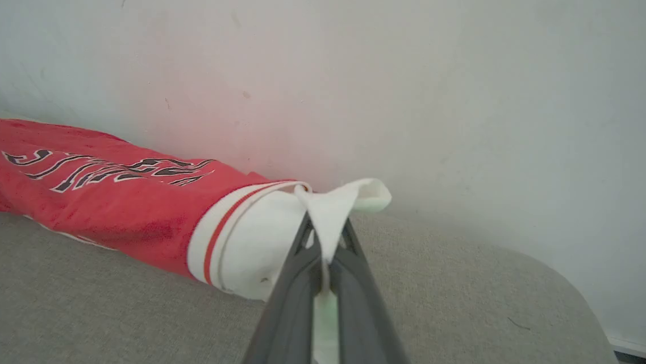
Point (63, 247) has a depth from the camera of 22.7 centimetres.
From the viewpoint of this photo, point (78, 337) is 18.0 centimetres away.
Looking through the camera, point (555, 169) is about 31.8 centimetres away.
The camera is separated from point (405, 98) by 30.8 centimetres.
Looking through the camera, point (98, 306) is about 19.6 centimetres away.
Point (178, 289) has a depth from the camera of 21.4 centimetres.
